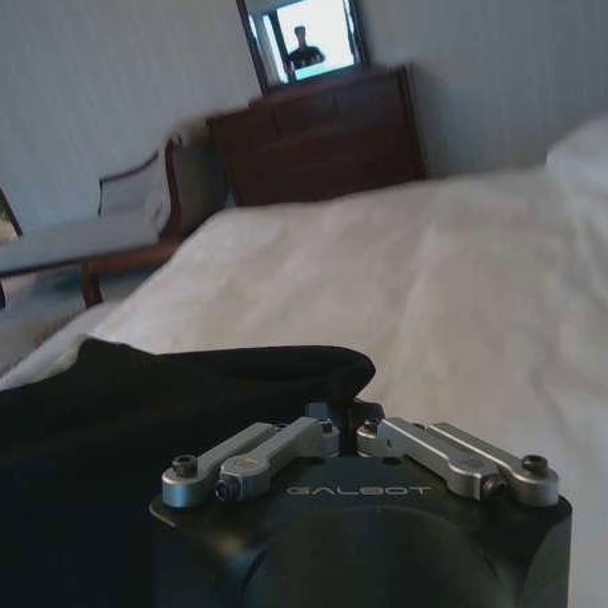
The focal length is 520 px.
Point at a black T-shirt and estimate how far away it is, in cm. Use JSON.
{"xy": [308, 55], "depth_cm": 312.5}
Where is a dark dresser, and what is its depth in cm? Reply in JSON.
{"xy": [331, 138], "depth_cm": 287.2}
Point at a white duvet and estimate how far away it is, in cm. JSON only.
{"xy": [554, 308], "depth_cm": 67.0}
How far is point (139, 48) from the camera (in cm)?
335.1
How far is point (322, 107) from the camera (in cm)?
281.4
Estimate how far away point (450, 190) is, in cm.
132.9
